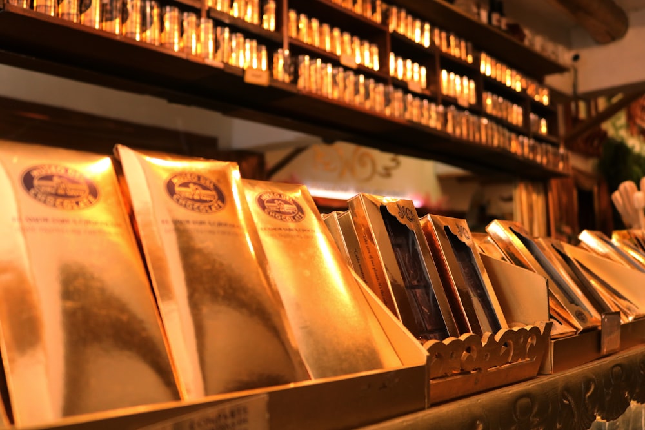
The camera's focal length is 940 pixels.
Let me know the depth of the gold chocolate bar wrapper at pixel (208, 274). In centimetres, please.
69.7 centimetres
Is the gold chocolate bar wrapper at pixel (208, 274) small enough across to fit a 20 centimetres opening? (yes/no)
yes
